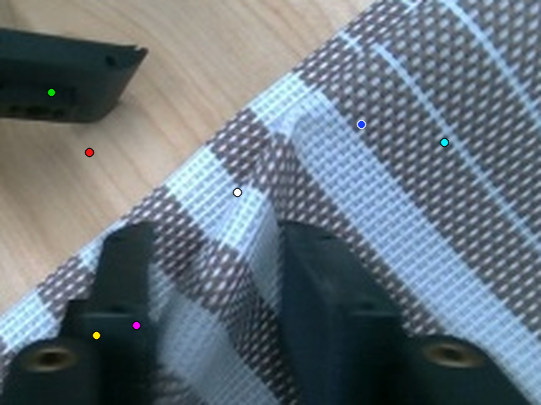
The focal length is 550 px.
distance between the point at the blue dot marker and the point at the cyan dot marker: 1.6 cm.
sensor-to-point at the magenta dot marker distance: 6.6 cm.
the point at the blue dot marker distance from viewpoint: 10.7 cm.
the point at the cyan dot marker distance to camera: 9.8 cm.
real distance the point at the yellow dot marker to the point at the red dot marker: 9.3 cm.
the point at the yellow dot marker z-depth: 6.6 cm.
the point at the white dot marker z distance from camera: 9.1 cm.
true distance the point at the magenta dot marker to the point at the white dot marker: 3.2 cm.
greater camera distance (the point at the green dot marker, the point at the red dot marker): The point at the red dot marker.
